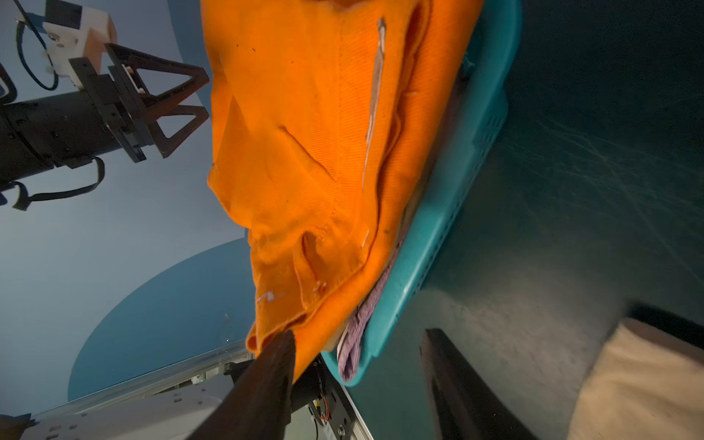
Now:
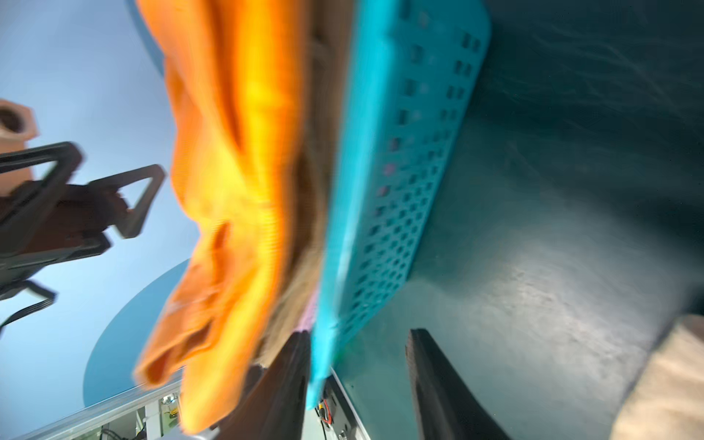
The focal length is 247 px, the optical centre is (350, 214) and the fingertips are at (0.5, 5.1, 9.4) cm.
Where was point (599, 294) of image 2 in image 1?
[571, 303]
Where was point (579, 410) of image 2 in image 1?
[556, 389]
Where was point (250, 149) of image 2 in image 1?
[385, 196]
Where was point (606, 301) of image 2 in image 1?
[575, 308]
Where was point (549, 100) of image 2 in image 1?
[545, 167]
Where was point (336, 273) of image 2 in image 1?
[409, 280]
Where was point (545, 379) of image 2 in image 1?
[532, 367]
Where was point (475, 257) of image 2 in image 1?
[482, 273]
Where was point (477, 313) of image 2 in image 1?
[481, 317]
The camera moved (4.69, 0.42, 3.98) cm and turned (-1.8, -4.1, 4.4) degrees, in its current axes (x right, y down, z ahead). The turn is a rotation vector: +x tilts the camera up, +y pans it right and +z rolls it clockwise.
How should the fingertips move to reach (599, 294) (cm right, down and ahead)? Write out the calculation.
Same point in image 1: (571, 303)
Lens distortion: small, but non-square pixels can throw off triangulation
Depth ≈ 10.9 cm
Right of the camera ≈ 11.0 cm
Down from the camera ≈ 3.3 cm
Offset = (right, down, depth) − fingertips = (11.0, 3.3, 10.9) − (0.5, 5.1, 9.4) = (10.5, -1.8, 1.5) cm
If I closed now, would that point be between the fingertips? no
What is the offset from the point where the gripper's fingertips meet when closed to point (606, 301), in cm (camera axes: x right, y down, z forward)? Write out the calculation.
Same point in image 1: (575, 308)
Lens distortion: small, but non-square pixels can throw off triangulation
Depth ≈ 10.7 cm
Right of the camera ≈ 11.2 cm
Down from the camera ≈ 3.5 cm
Offset = (right, down, depth) − fingertips = (11.2, 3.5, 10.7) − (0.5, 5.1, 9.4) = (10.7, -1.6, 1.3) cm
If I closed now, would that point be between the fingertips? no
